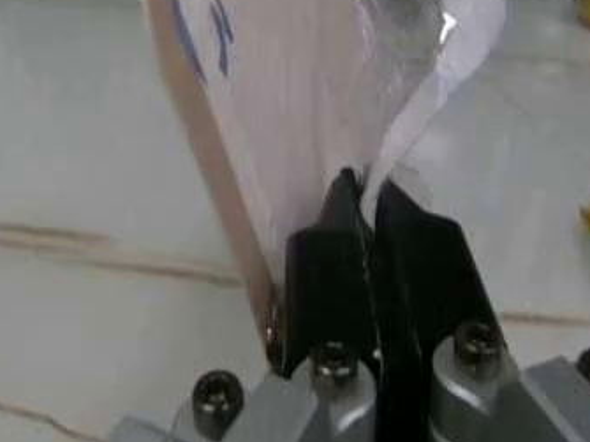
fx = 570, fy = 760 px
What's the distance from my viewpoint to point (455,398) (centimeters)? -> 8.8 centimeters.
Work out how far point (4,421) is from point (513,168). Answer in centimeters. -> 29.7 centimeters.
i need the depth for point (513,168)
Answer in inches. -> 14.1 inches.
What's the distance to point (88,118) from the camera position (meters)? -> 0.404 meters.
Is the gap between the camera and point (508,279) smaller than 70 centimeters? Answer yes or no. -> Yes.
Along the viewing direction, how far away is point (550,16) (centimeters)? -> 56.2 centimeters.
